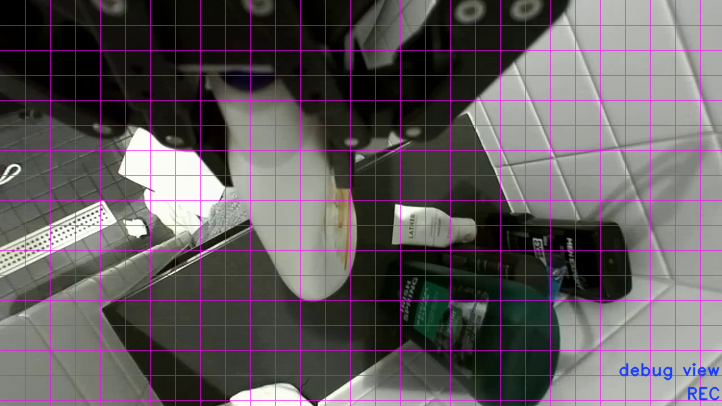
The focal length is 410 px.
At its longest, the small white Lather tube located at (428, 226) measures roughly 0.10 metres.
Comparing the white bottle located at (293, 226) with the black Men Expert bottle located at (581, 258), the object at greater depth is the black Men Expert bottle.
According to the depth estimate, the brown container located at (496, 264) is 0.40 metres from the camera.
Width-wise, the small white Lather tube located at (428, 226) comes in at 0.05 metres.
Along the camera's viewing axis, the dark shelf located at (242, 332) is 0.44 metres out.
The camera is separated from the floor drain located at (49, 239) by 1.20 metres.
